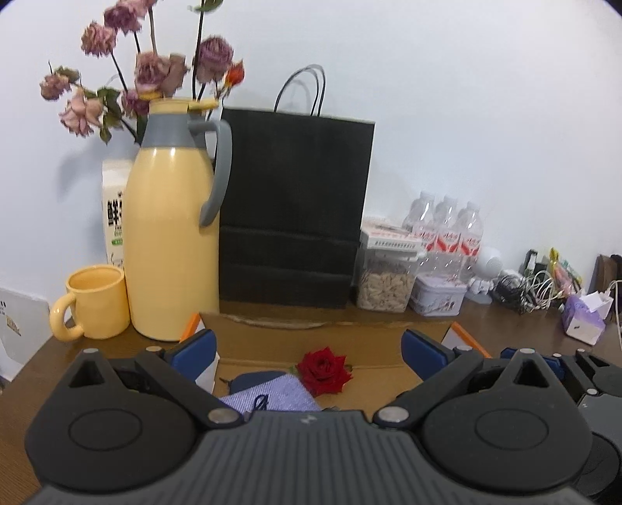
The straight-line distance between the yellow thermos jug at (171,233) and the purple fabric pouch at (272,396) is 21.4 cm.
The range from the camera to the yellow mug at (93,301) is 29.9 cm.
The seed jar at (385,284) has a depth from the camera of 50.1 cm.
